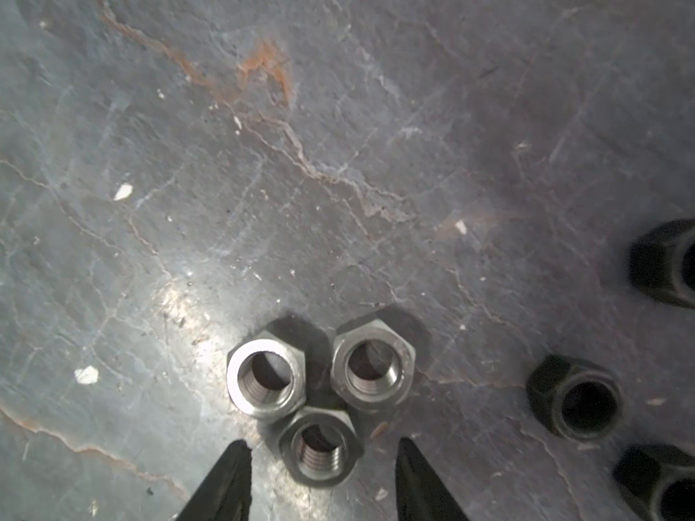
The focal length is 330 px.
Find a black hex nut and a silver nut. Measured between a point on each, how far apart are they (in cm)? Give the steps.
Black hex nut: at (574, 392), depth ≈ 9.8 cm
Silver nut: at (374, 358), depth ≈ 10.6 cm
Gap across the image ≈ 6.0 cm
Depth gap = 10.6 − 9.8 = 0.8 cm
Distance = √(gap across the image² + depth gap²) = √(6.0² + 0.8²) = 6.1 cm
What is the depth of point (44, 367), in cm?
11.2
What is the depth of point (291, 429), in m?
0.100
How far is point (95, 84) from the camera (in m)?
0.103
